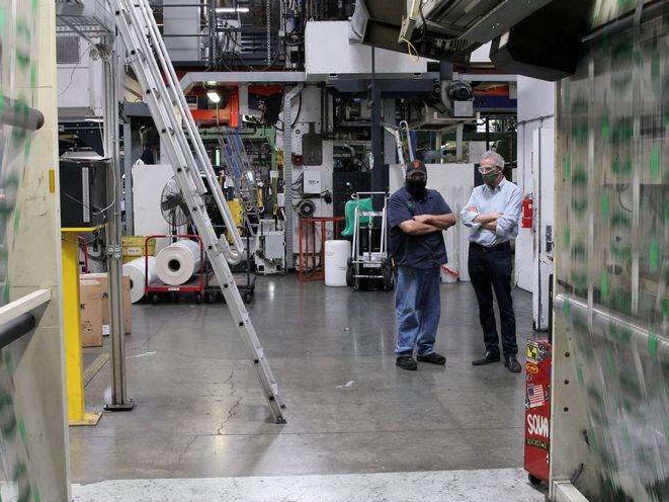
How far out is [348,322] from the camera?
7401 millimetres

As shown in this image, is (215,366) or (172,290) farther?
(172,290)

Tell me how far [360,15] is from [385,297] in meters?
3.52

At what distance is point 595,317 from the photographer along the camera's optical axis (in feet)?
7.51

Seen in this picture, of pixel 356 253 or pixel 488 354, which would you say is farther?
pixel 356 253

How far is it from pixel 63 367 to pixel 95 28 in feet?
9.01

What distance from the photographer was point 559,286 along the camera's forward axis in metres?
2.66

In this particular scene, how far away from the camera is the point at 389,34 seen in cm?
373

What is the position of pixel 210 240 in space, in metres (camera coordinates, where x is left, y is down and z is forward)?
(0.73, -0.06, 4.02)

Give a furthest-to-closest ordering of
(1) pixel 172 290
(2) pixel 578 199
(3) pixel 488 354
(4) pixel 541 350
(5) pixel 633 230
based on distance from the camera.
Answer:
1. (1) pixel 172 290
2. (3) pixel 488 354
3. (4) pixel 541 350
4. (2) pixel 578 199
5. (5) pixel 633 230

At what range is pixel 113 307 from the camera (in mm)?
4381

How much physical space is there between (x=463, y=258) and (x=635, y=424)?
834 cm

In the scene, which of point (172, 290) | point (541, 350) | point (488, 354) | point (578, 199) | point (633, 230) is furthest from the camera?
point (172, 290)

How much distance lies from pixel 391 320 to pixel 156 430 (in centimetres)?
376

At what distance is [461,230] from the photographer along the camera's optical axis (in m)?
10.2

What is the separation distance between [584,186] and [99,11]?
3286mm

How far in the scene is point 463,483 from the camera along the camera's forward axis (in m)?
3.27

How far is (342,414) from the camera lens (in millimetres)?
4412

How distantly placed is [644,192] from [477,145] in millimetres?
11361

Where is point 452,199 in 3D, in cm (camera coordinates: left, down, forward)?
(-176, -76, 1022)

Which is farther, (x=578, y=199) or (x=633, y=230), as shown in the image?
(x=578, y=199)

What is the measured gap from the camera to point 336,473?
11.3ft

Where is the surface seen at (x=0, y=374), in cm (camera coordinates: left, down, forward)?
(106, 40, 217)
